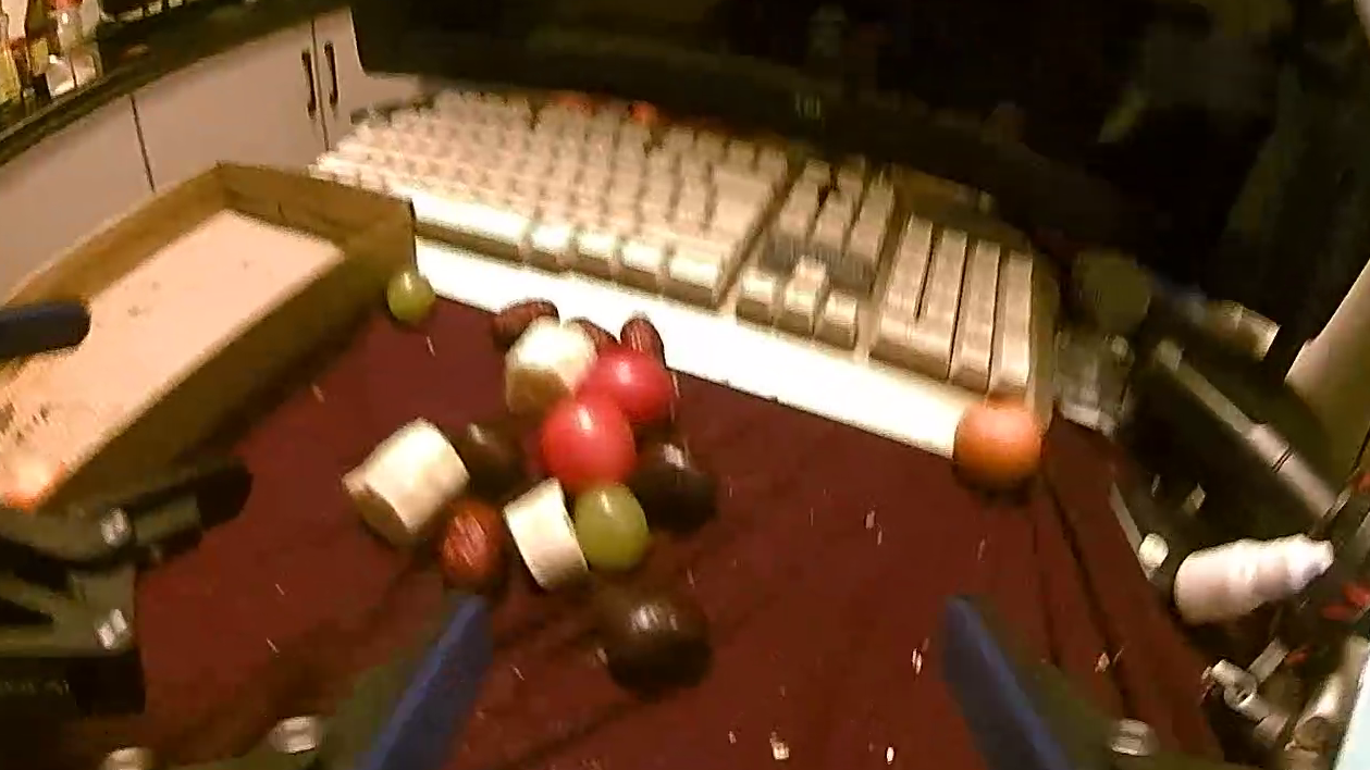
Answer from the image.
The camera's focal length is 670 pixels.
Operator: If the arm picks up the dark monitor and sets it down on the dark fruit @ (655, 642), is its sideways motion in the image leftward?
Robot: Yes.
Operator: Which direction, left or right, would the dark fruit @ (655, 642) need to go to end up on the other side of the dark monitor as seen by the camera?
Robot: Right.
Operator: Suppose the image is cut down the middle and the two halves trade places. Would the part of the cardboard tray @ (238, 269) then sit in the left-hand half?
Robot: No.
